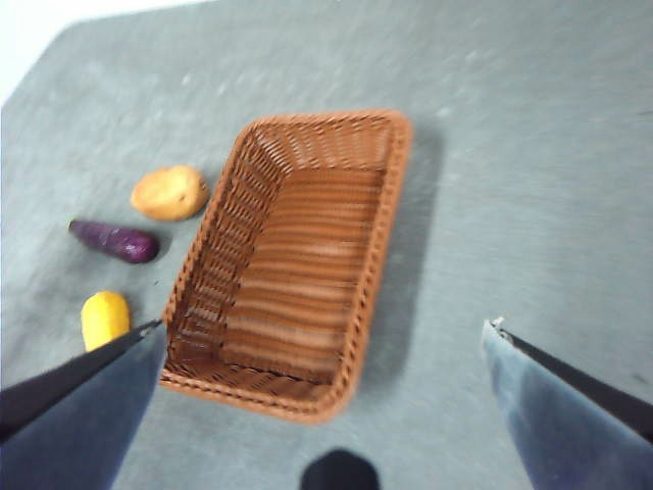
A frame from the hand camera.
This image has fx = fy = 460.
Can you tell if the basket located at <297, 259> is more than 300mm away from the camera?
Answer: yes
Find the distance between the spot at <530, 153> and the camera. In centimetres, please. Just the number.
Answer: 44.2
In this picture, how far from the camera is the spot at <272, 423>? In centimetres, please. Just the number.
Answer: 39.8
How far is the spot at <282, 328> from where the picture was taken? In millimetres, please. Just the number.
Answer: 433
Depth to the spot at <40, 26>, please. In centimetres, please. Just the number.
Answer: 88.1
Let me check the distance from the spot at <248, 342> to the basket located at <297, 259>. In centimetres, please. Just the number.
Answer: 9.4
